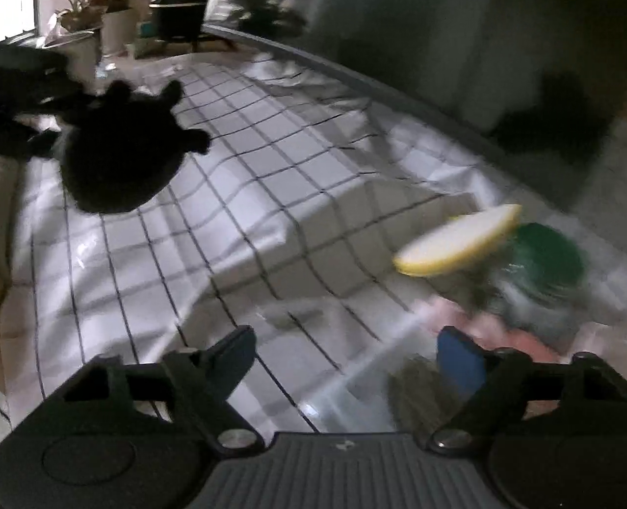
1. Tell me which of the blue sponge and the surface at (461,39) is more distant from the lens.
not in view
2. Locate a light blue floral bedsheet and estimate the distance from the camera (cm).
no light blue floral bedsheet visible
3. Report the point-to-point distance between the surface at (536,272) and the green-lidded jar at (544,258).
1.6 cm
